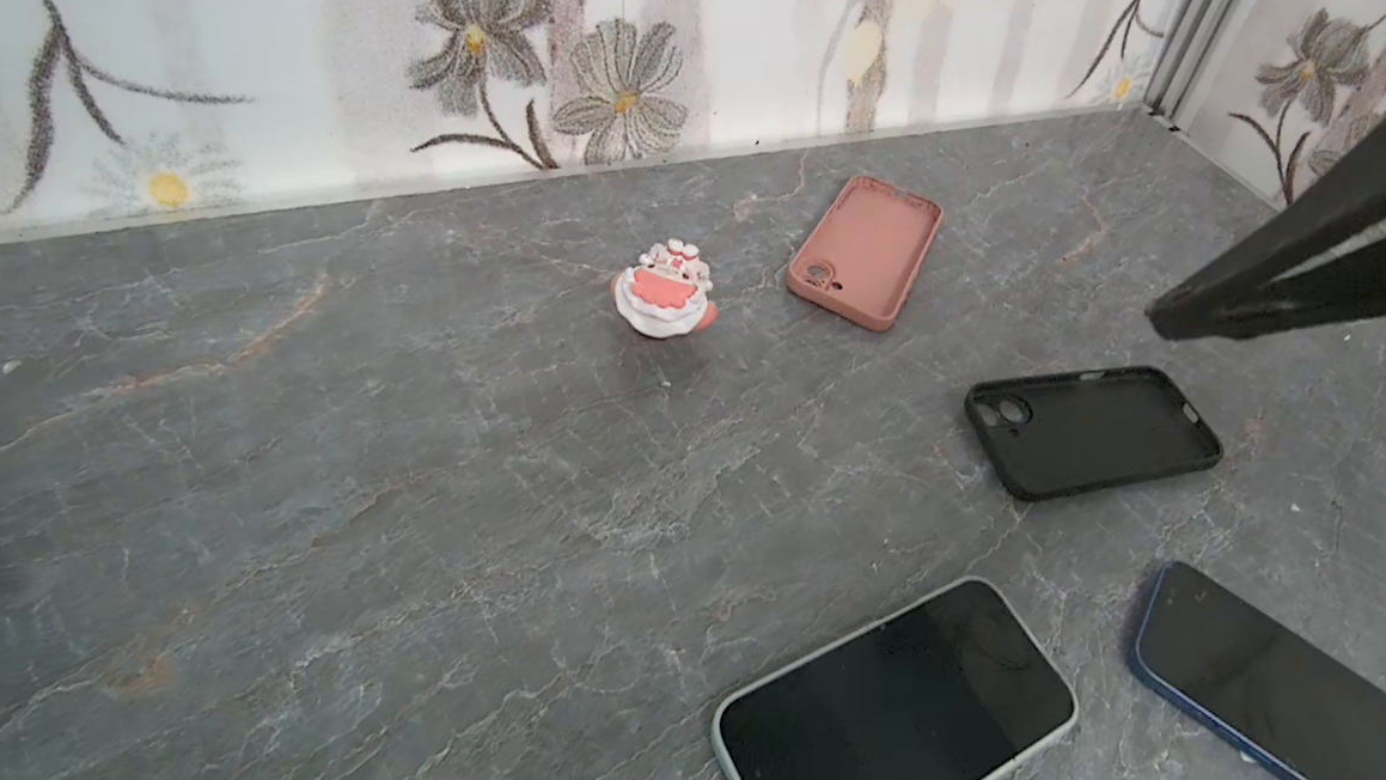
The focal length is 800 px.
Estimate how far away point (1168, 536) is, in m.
0.434
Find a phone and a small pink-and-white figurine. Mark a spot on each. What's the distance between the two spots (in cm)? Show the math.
Phone: pixel (907, 717), depth ≈ 32.8 cm
Small pink-and-white figurine: pixel (659, 288), depth ≈ 43.6 cm
Offset across the image ≈ 21.2 cm
Depth offset = 43.6 - 32.8 = 10.8 cm
Total distance = √(offset across the image² + depth offset²) = √(21.2² + 10.8²) = 23.8 cm
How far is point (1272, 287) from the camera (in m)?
0.191
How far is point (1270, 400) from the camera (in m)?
0.527
